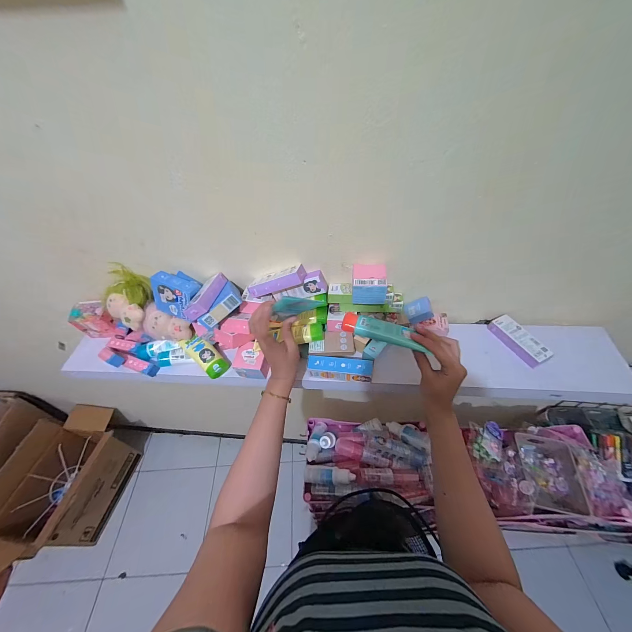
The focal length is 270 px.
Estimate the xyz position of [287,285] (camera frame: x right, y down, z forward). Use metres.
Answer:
(-0.055, -0.059, 0.512)

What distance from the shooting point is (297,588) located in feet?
0.823

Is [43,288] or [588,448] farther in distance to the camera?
[43,288]

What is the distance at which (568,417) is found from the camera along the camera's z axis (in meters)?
0.851

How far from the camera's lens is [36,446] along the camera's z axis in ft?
3.444

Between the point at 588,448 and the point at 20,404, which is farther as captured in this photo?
the point at 20,404

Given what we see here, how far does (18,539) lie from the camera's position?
96.4 cm

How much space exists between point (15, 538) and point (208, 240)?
4.398 feet

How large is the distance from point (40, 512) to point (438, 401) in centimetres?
151.5

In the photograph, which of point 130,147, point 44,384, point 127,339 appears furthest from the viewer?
point 44,384

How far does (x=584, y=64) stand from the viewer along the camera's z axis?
50.6 centimetres

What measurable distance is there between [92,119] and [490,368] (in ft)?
4.649

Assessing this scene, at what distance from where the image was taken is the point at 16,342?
1146 millimetres

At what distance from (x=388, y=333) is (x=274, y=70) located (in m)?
0.521

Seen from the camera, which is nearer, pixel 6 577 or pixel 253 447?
pixel 253 447

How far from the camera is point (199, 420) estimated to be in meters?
1.377

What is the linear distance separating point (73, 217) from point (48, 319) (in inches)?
18.04

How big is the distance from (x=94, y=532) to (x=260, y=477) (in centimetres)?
132.4

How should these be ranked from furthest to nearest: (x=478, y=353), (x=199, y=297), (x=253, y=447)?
(x=478, y=353) > (x=199, y=297) > (x=253, y=447)

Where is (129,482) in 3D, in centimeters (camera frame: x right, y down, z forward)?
(-90.6, 80.8, 129.5)

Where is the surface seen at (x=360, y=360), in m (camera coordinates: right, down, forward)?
(0.085, 0.087, 0.514)

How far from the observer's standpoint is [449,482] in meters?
0.391

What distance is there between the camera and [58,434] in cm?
110.2
